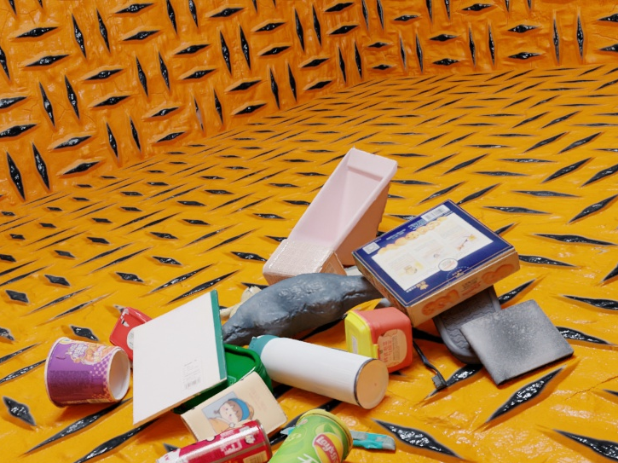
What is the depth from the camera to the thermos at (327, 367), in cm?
108.7
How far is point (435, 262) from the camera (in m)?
1.133
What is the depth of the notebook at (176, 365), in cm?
113.3
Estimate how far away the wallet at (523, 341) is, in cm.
103.0
